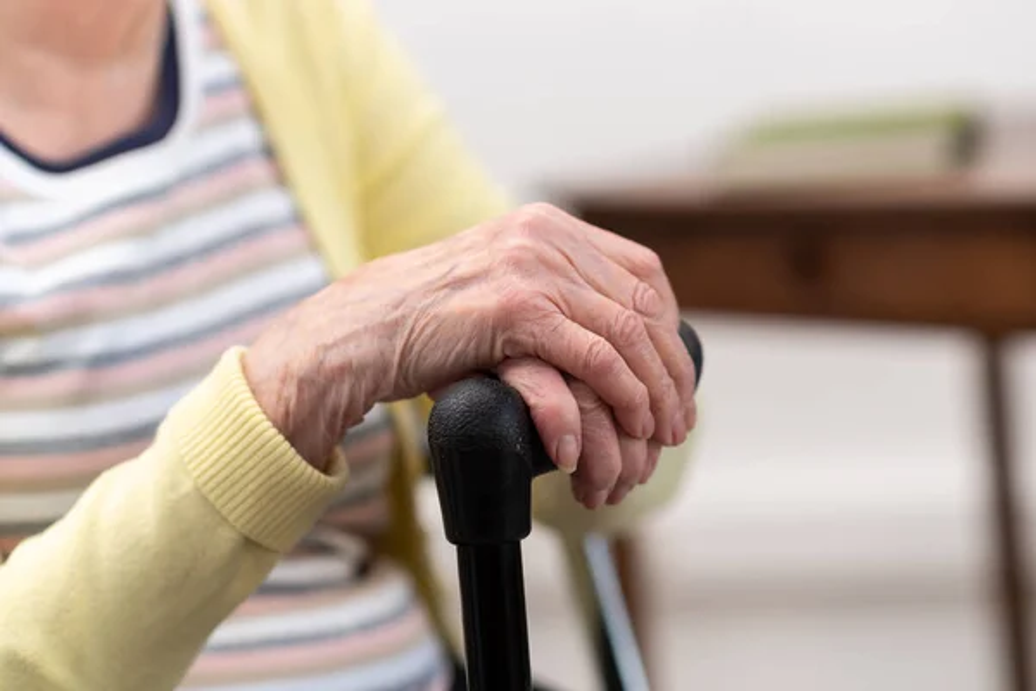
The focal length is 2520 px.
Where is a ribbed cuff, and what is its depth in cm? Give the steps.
Pixel: (249, 460)
Opposite edges: (194, 391), (306, 531)
Apparent size = √((306 - 194)² + (531 - 391)²) = 179 px
True size ≈ 7.0 cm
Depth = focal length × true size / apparent size = 2520 × 7.0 / 179 = 98.5 cm
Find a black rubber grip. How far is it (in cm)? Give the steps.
Pixel: (494, 456)
Opposite edges: (442, 505), (684, 322)
Apparent size = √((684 - 442)² + (505 - 322)²) = 303 px
True size ≈ 10.5 cm
Depth = focal length × true size / apparent size = 2520 × 10.5 / 303 = 87.3 cm
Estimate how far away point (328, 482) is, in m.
0.987
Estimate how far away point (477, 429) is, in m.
0.873
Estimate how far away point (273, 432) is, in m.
0.977
